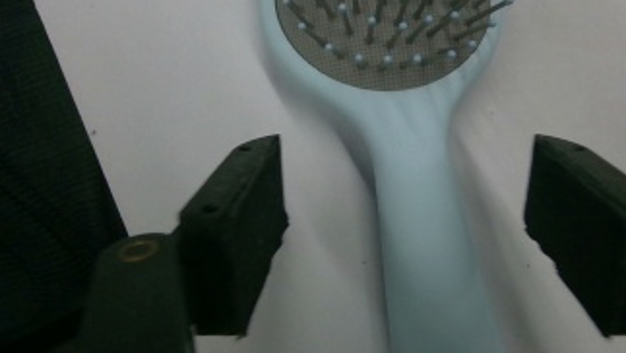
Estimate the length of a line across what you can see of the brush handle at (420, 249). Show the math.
Physical size ≈ 2.4 cm
Opposite edges: (383, 257), (469, 240)
Size in the image = √((469 - 383)² + (257 - 240)²) = 88 px
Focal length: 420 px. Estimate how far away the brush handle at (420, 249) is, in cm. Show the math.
Distance = focal length × physical size / size in the image = 420 × 2.4 / 88 = 11.5 cm
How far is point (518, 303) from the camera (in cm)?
12.5
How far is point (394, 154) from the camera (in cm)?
12.3
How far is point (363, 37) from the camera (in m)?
0.135
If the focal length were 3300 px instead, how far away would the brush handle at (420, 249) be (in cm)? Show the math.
Distance = focal length × physical size / size in the image = 3300 × 2.4 / 88 = 90.0 cm
